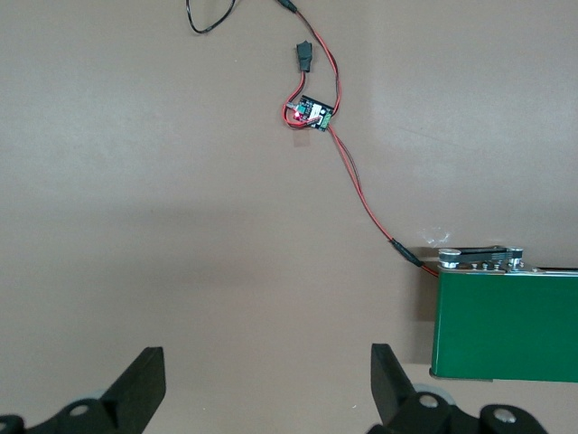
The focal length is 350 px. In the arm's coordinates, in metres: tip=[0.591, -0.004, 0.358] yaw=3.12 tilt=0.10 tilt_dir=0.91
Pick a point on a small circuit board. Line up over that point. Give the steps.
Small circuit board: at (310, 108)
Spot straight below the gripper: (299, 221)
Gap right in the picture: about 0.017 m
Gap up in the picture: about 0.160 m
Picture right, in the arm's axes = (cos(yaw), sin(yaw)) = (cos(3.12), sin(3.12)) = (-1.000, 0.022)
Picture up, in the arm's axes = (-sin(yaw), cos(yaw)) = (-0.022, -1.000)
Move = gap right * picture right + gap up * picture up = 0.017 * (-1.000, 0.022) + 0.160 * (-0.022, -1.000) = (-0.021, -0.160) m
Target = tip + move = (0.591, -0.004) + (-0.021, -0.160) = (0.570, -0.164) m
Distance to move = sqrt((-0.021)^2 + (-0.160)^2) = 0.161 m
Lined up before the move (within 0.02 m)? 0.161 >= 0.02, so no
